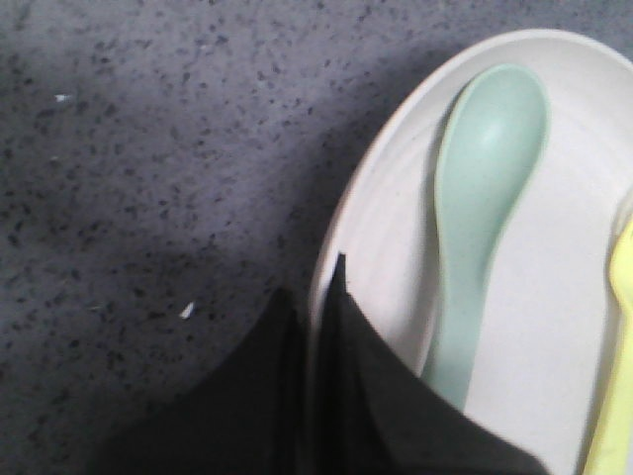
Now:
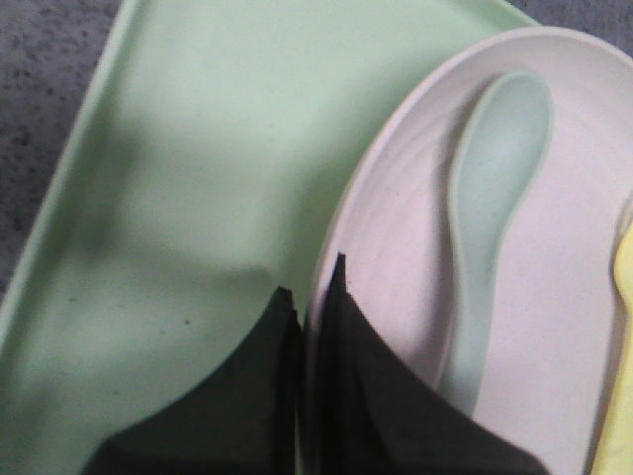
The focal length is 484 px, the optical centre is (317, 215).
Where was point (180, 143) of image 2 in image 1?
out of view
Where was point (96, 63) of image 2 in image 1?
out of view
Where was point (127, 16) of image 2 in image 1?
out of view
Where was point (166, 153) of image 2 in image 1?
out of view
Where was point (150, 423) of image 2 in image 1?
on the gripper
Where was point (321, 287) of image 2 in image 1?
moved
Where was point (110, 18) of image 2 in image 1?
out of view
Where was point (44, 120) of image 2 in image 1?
out of view
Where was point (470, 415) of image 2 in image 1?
out of view
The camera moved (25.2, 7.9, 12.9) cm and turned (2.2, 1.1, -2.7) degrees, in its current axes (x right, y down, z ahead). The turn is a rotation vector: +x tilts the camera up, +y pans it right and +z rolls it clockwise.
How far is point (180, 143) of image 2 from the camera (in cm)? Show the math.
Same point in image 1: out of view, so can't triangulate
Depth by eye ≈ 14.0 cm
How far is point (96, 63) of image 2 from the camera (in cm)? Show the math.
Same point in image 1: out of view, so can't triangulate
Depth by eye ≈ 13.3 cm
